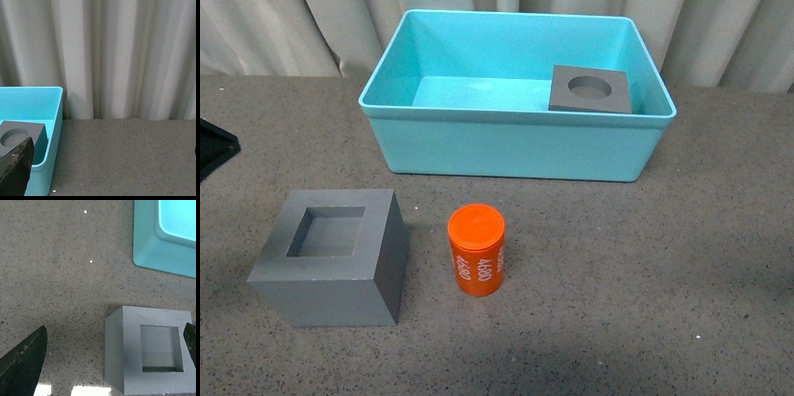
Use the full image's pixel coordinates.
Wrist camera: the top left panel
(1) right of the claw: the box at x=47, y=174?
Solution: No.
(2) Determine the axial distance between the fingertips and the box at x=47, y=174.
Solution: The box at x=47, y=174: 14.6 centimeters.
